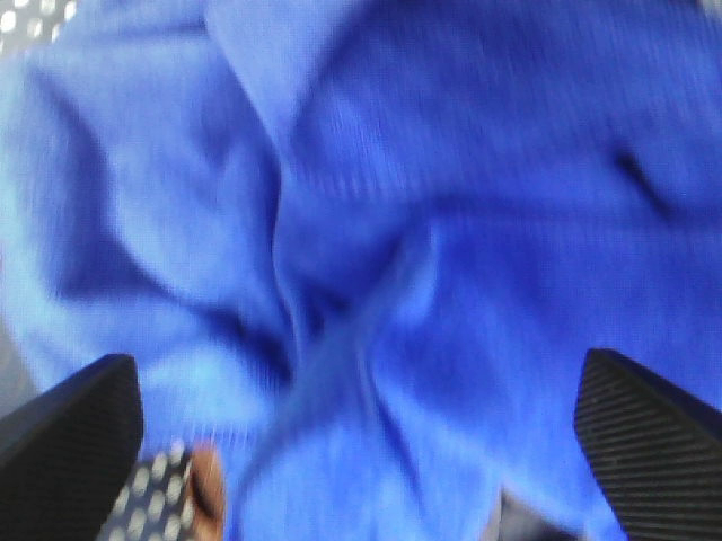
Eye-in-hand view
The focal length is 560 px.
1. what is distance of point (32, 100) to the camera
7.3 inches
2. How far is point (557, 201) located from point (572, 177)?
0.3 inches
3. depth from camera for point (614, 58)
5.8 inches
4. please estimate depth for point (485, 53)
6.1 inches
